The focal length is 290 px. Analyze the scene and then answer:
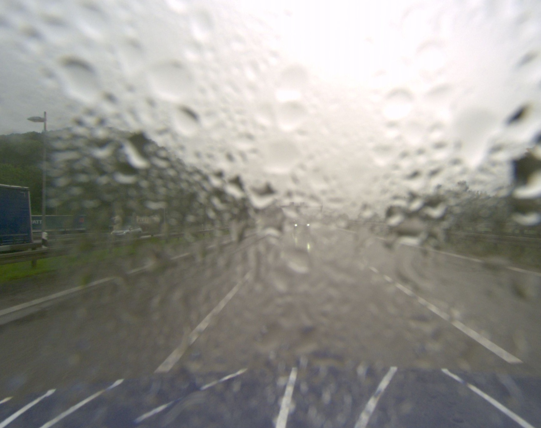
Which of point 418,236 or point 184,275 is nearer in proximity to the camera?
point 184,275

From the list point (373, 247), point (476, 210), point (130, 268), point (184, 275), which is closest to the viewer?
point (184, 275)

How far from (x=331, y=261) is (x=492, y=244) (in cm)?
601

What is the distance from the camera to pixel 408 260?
32.8 ft

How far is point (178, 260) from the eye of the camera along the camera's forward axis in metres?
12.9

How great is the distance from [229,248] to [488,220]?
76376mm

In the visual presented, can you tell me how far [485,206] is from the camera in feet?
228

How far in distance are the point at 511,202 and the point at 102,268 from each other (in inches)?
3230

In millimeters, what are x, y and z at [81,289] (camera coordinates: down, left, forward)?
(1950, 4745, 7872)

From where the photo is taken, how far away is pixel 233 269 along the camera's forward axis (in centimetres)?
1015

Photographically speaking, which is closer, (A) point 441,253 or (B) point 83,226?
(A) point 441,253

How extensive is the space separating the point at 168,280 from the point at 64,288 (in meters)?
2.56

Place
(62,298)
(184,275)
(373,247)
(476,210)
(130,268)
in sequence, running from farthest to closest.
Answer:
(476,210), (373,247), (130,268), (184,275), (62,298)

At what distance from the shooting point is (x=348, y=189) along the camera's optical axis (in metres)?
3.03

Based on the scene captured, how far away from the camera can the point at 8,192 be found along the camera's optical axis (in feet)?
54.8

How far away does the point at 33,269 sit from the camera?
39.8 feet

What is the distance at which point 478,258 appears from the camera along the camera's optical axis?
32.8 feet

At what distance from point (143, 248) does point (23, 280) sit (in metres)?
8.28

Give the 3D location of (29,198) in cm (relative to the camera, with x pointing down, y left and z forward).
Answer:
(-84, 1350, 1789)

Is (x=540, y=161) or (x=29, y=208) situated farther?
(x=540, y=161)

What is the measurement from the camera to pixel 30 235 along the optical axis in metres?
17.8

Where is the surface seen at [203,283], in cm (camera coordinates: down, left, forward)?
(183, 170, 783)

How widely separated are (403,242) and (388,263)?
332 inches
